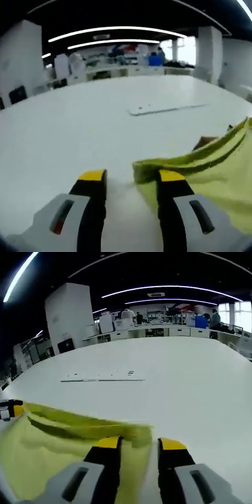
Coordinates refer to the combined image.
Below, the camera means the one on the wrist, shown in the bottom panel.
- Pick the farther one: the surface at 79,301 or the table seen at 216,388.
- The surface at 79,301
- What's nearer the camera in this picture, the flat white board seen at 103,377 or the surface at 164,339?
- The flat white board seen at 103,377
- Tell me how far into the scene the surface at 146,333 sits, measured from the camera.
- 3.936 meters
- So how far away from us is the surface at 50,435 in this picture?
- 0.129 meters
